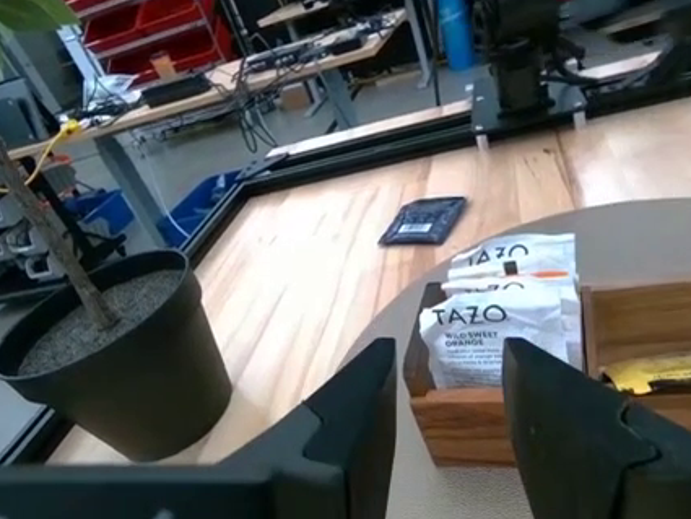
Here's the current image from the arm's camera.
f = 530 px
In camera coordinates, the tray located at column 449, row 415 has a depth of 0.237 meters.
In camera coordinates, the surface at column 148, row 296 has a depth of 0.354 meters.
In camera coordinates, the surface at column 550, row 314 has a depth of 0.214 meters.
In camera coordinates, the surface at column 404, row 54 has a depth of 3.766 meters.
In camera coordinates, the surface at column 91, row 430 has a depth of 0.326 meters.
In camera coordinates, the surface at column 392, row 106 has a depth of 3.433 meters.
